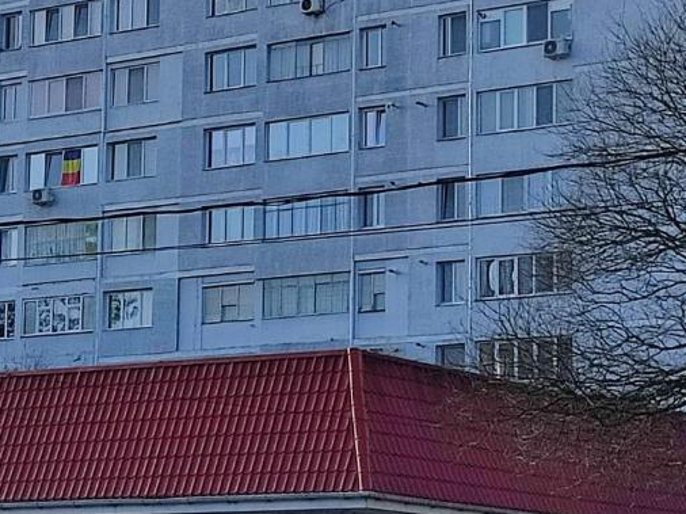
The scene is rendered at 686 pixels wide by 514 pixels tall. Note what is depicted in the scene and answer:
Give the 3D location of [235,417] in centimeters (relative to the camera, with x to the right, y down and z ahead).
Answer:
(-163, 243, 3144)

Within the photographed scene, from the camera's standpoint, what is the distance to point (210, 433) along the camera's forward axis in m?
31.5

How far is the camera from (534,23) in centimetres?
6727

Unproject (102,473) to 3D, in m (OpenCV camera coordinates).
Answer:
(-3.70, 3.34, 31.82)

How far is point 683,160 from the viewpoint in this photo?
1279 inches

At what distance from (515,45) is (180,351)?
52.8 feet

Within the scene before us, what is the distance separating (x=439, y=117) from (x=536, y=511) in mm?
37809

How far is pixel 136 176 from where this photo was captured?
75071mm

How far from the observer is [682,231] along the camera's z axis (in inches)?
1273

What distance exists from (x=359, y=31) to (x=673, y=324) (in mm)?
36995

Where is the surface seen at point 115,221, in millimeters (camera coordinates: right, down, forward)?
(-8249, -1282, 75153)

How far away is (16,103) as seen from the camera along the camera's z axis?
256 feet

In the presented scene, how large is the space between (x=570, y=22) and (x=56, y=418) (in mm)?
36886

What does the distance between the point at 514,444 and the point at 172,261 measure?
42673 millimetres

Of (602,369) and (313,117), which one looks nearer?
(602,369)

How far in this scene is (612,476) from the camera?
3449cm

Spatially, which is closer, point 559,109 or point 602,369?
point 602,369

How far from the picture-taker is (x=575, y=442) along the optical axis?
32916 millimetres

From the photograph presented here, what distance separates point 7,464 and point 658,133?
38.5ft

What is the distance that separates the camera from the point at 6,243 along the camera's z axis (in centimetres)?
7803
